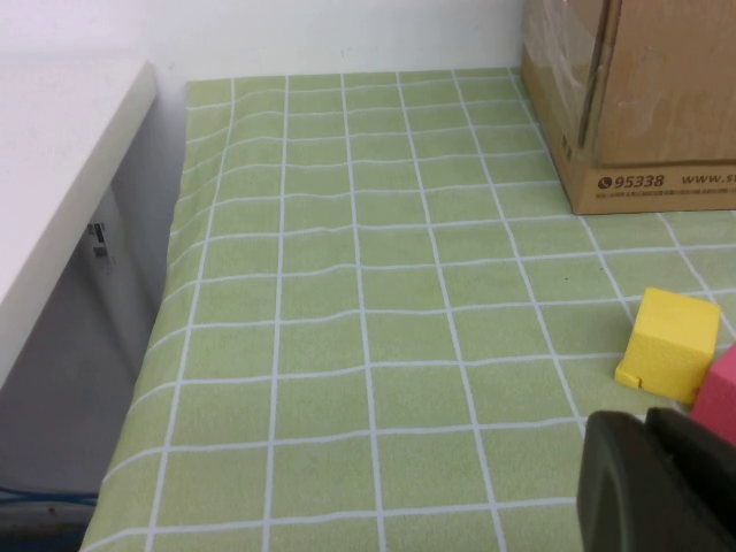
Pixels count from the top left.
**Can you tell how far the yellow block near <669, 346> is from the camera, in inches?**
Looks like 13.0 inches.

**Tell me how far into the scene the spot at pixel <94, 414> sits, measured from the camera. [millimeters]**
It's roughly 828 millimeters from the lens.

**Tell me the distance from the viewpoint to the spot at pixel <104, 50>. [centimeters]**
The camera is 62.4 centimeters from the spot at pixel <104, 50>.

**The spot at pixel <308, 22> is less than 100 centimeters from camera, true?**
Yes.

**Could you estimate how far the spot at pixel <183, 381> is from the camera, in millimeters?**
Roughly 371 millimeters.

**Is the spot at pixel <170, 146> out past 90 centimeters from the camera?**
No.

